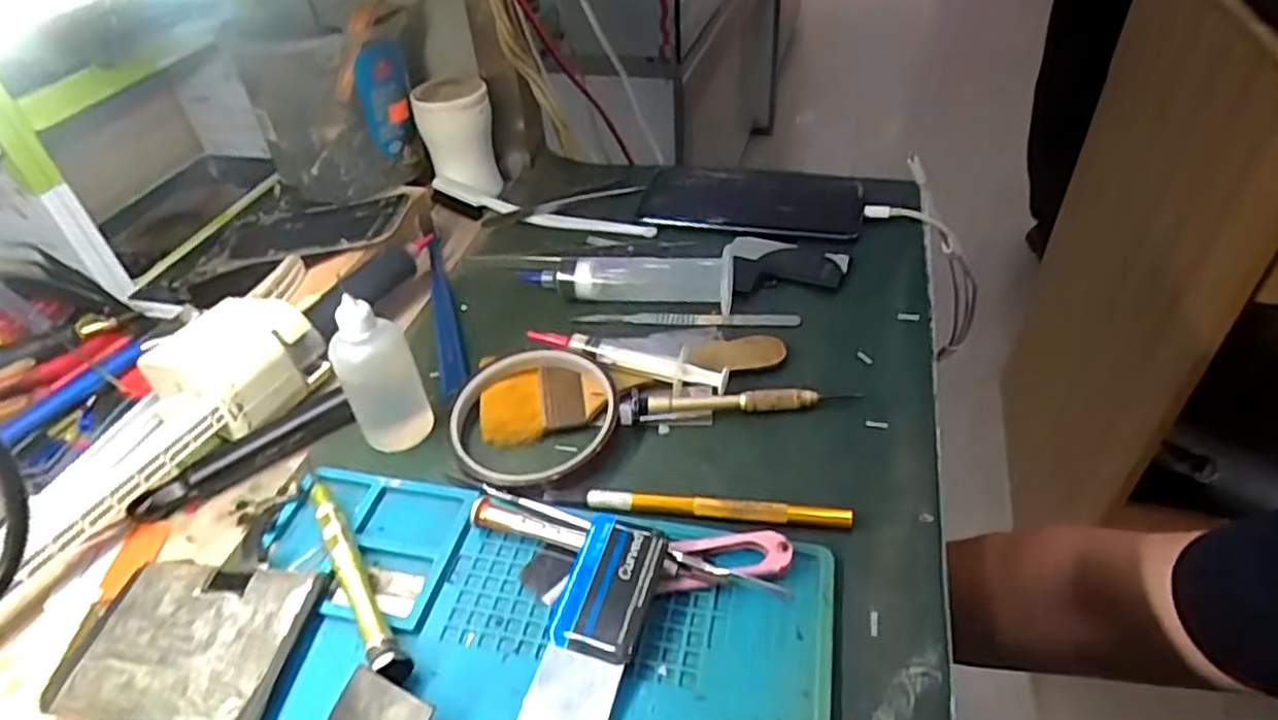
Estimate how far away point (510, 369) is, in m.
0.352
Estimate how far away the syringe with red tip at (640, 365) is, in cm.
38.4
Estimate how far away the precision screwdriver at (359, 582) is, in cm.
29.7
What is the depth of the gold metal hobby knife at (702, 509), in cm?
31.7
